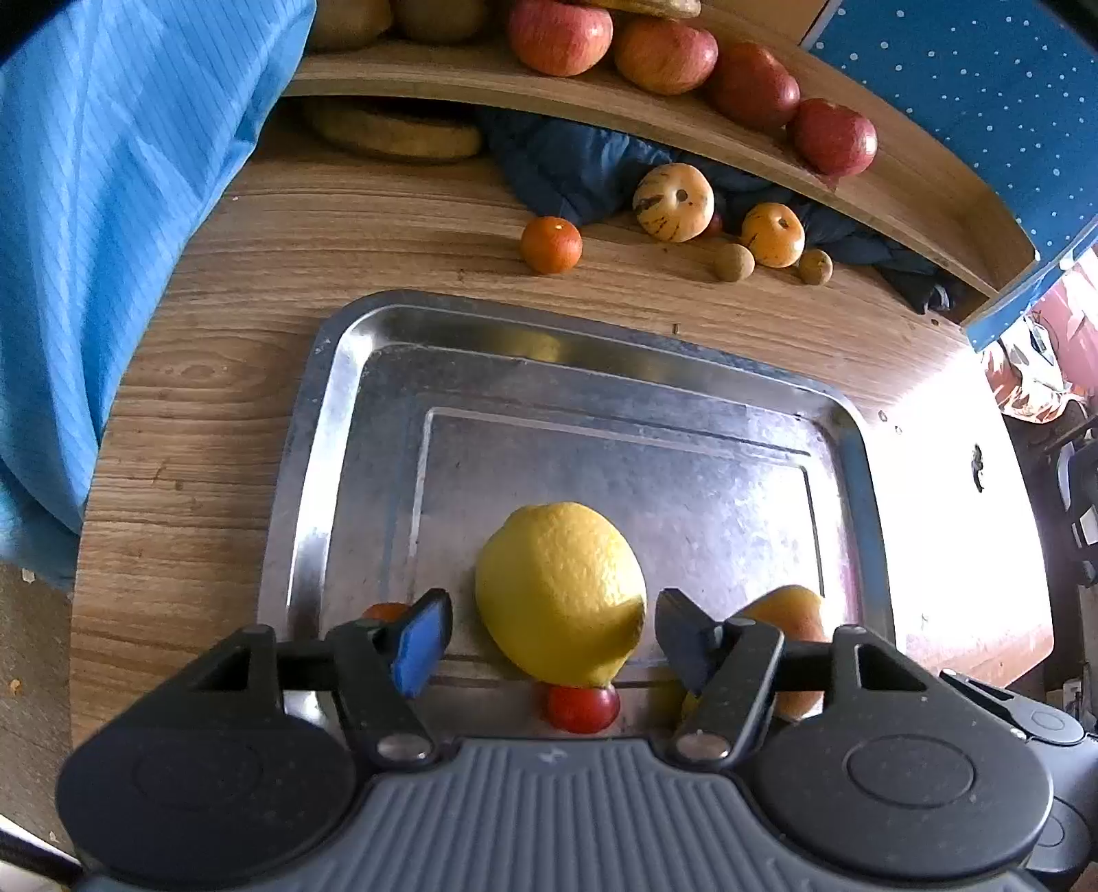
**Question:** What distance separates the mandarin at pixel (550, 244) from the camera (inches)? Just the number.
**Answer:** 9.4

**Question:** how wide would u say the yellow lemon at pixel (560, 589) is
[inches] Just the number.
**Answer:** 2.2

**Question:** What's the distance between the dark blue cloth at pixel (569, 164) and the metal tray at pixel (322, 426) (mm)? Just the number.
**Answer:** 203

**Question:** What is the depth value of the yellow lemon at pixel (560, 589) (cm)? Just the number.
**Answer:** 14.2

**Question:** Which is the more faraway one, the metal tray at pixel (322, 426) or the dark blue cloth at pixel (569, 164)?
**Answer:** dark blue cloth

